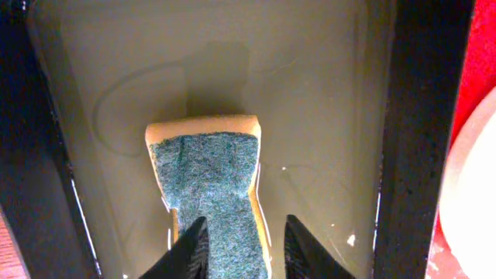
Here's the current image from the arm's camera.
| the sponge at pixel x=210, y=170 vert. offset from the gripper axis, wrist cam (cm; use signs: + is up) | 1.0 |
| side offset from the fingertips to the sponge at pixel x=210, y=170 (cm; count left as positive) | 1.6 |
| forward distance from the gripper tips along the approach axis to the sponge at pixel x=210, y=170 (cm) | 2.5 |
